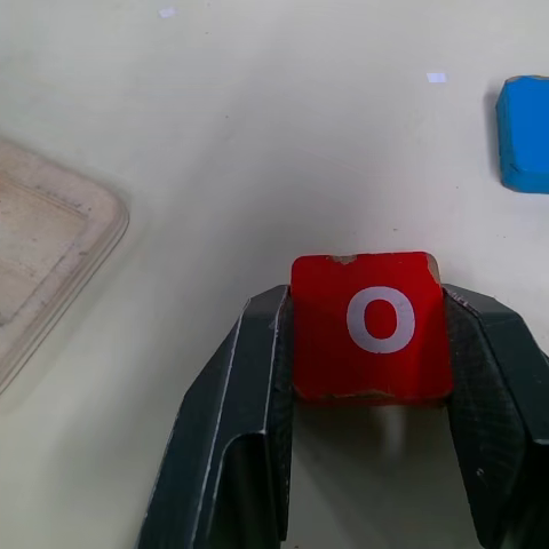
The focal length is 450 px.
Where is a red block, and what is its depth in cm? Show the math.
Position in the image: (371, 343)
Edges: (370, 254), (372, 403)
Size in the image = √((372 − 370)² + (403 − 254)²) = 149 px
True size ≈ 3.1 cm
Depth = focal length × true size ÷ size in the image = 450 × 3.1 ÷ 149 = 9.4 cm
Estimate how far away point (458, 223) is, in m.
0.120
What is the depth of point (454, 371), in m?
0.086
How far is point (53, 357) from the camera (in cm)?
11.0
